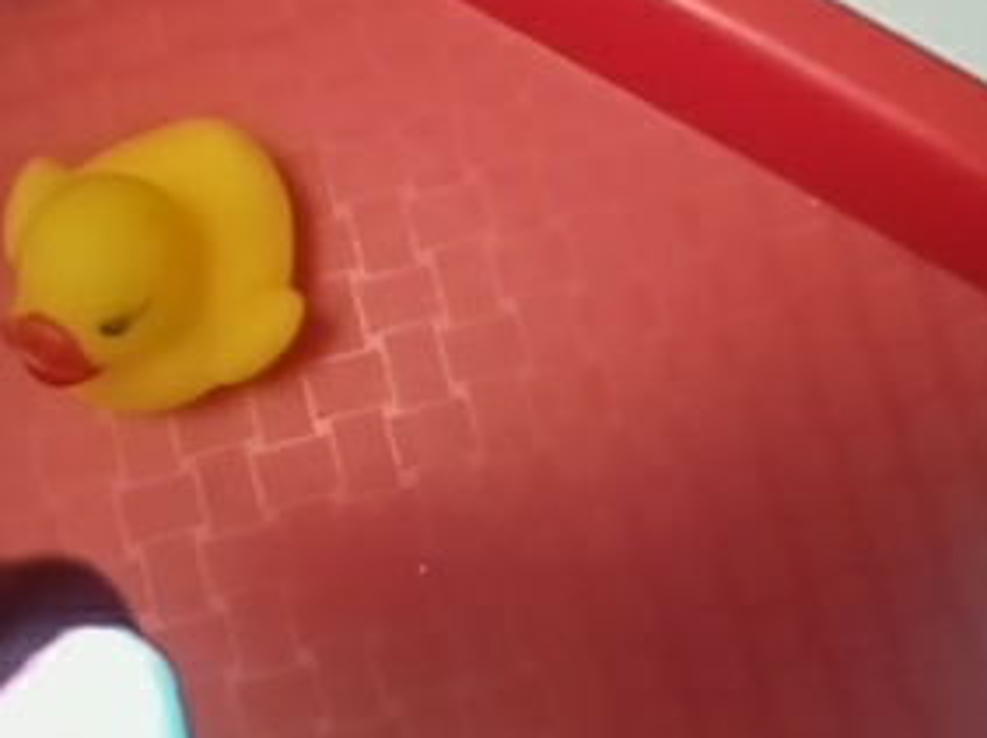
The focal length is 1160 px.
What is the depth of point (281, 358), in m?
0.135
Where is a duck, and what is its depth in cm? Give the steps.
Location: (155, 250)
Opposite edges: (16, 283), (294, 251)
Span in pixels = sqrt((294 - 16)^2 + (283 - 251)^2) = 280 px
True span: about 2.8 cm
Distance from the camera = focal length * true span / span in pixels = 1160 * 2.8 / 280 = 11.6 cm
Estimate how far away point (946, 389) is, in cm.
13.7
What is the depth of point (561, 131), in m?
0.141
